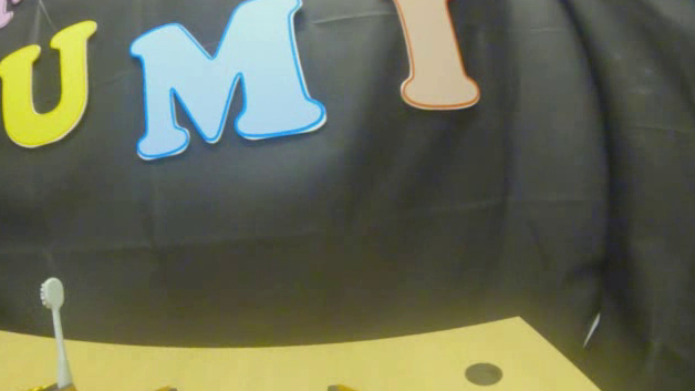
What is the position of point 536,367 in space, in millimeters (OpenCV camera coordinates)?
(288, 251, 397)

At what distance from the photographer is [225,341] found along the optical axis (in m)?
0.579

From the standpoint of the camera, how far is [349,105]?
23.02 inches

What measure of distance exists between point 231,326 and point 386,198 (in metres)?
0.379

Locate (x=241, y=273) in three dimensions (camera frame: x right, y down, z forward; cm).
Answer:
(-18.1, 15.2, 58.1)

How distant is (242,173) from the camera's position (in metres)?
0.579

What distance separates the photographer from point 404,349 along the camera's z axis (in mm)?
491

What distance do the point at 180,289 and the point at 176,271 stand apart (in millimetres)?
39

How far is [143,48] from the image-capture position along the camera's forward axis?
1.882 ft

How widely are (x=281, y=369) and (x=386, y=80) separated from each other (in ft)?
1.798

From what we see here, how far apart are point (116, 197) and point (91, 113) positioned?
217 mm

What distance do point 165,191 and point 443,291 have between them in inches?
21.37

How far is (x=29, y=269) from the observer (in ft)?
1.791

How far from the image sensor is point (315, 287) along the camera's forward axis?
59.0cm

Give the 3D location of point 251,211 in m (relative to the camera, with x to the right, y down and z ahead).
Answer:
(-0.160, 0.029, 0.580)

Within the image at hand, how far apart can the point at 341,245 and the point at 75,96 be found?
0.649 m

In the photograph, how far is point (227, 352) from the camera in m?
0.492

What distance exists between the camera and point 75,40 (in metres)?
0.566
